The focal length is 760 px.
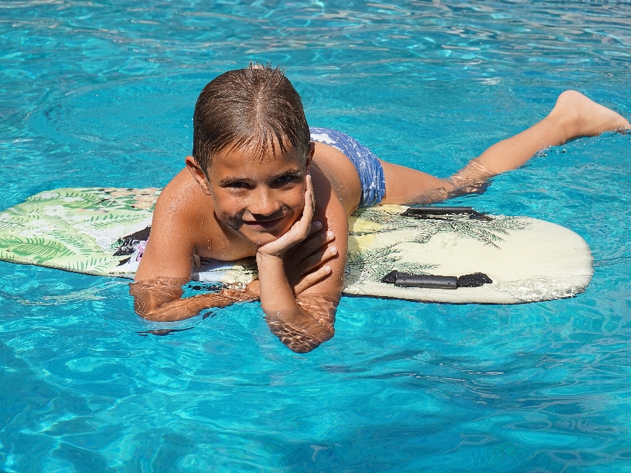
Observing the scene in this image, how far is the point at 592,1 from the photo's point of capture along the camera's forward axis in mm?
9606

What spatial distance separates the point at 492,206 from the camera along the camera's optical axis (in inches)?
186

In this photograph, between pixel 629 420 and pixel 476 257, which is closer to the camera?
pixel 629 420

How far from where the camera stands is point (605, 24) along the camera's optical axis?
8576mm

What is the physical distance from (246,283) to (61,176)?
7.32 ft

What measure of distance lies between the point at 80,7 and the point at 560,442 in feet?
26.7

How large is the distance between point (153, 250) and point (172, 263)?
10 centimetres

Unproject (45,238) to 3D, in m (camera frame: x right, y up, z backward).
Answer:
(-1.44, -0.01, -4.05)

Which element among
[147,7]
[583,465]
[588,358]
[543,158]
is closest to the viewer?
[583,465]

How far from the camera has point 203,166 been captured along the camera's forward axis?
3007mm

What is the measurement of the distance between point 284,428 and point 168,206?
44.9 inches

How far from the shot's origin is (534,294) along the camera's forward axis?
11.2 ft

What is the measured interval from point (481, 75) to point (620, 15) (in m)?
2.98

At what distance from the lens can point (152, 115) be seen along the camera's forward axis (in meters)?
6.26

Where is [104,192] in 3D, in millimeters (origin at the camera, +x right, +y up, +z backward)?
(-1299, 268, -4670)

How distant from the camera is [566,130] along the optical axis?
208 inches

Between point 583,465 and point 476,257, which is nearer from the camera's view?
point 583,465

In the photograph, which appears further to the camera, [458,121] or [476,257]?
[458,121]

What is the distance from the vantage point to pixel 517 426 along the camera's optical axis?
8.70 feet

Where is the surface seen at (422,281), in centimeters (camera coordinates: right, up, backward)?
(50, -21, -354)

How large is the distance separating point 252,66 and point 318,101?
3508 mm

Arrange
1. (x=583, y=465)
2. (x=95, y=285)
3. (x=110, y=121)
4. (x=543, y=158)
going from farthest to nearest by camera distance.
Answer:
(x=110, y=121)
(x=543, y=158)
(x=95, y=285)
(x=583, y=465)

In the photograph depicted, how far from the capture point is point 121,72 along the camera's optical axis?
23.7 feet
